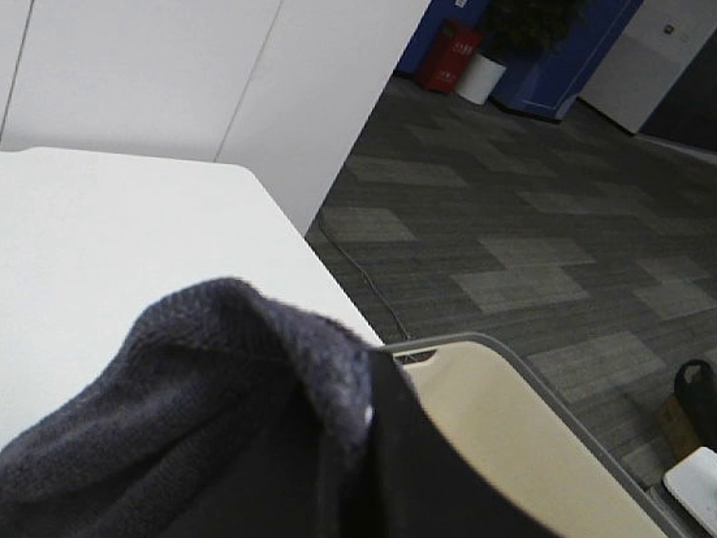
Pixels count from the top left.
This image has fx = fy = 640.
At what distance from the camera does the spot at 162,78 appear in meters?
1.088
Not the pixel distance, the real one: how far is the spot at 541,42 from the spot at 137,353 in meters?
6.122
Does the spot at 462,289 lie farther from the camera than the spot at 214,422?
yes
Now determine: the spot at 137,353 or the spot at 541,42, which is farther from the camera?
spot at 541,42
The spot at 656,437 is how far from the camera in meters?
2.767
What's the z-distance of the spot at 115,219 from the camera in meters?
0.969
